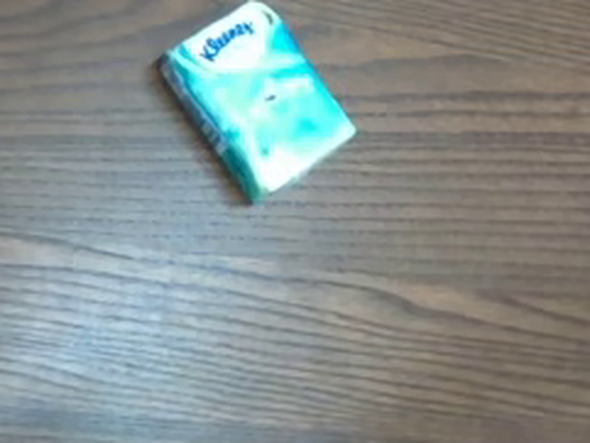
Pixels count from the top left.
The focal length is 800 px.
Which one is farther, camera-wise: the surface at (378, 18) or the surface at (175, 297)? The surface at (378, 18).
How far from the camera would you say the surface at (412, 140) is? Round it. Approximately 40 cm.
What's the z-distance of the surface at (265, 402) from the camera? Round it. Approximately 35 cm.
